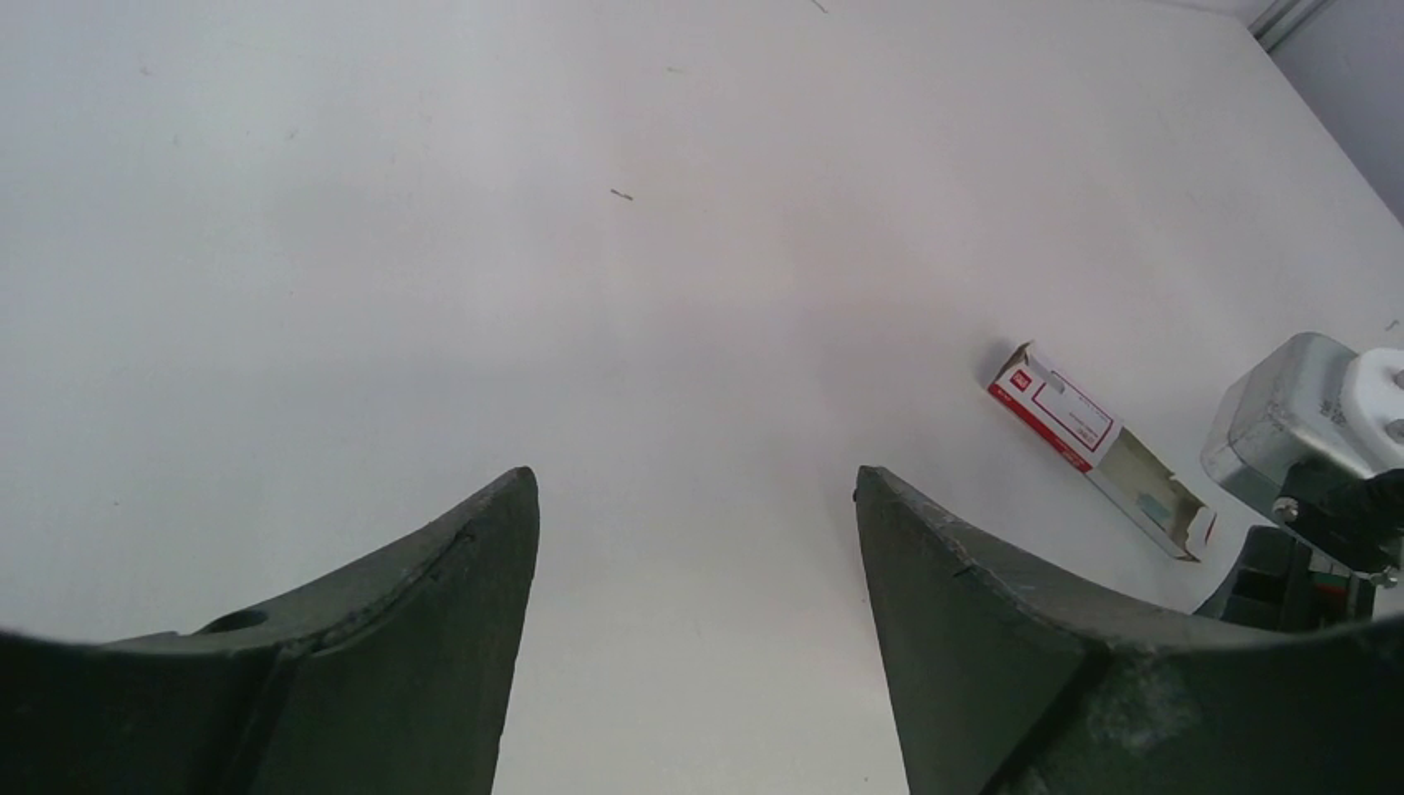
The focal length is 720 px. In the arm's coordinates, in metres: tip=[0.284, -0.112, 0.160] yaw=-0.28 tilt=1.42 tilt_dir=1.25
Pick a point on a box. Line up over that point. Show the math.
Box: pixel (1085, 431)
Going straight down, the gripper lands at: (594, 637)
Offset right in the image ≈ 0.248 m
Offset up in the image ≈ 0.116 m
Image right, in the arm's axes = (cos(yaw), sin(yaw)) = (cos(-0.28), sin(-0.28)) = (0.961, -0.276)
Image up, in the arm's axes = (-sin(yaw), cos(yaw)) = (0.276, 0.961)
Move = offset right * image right + offset up * image up = 0.248 * (0.961, -0.276) + 0.116 * (0.276, 0.961) = (0.270, 0.043) m
Goal = tip + move = (0.284, -0.112) + (0.270, 0.043) = (0.554, -0.069) m
Distance to move = sqrt(0.270^2 + 0.043^2) = 0.273 m
Lined up already (within 0.02 m)? 0.273 >= 0.02, so no
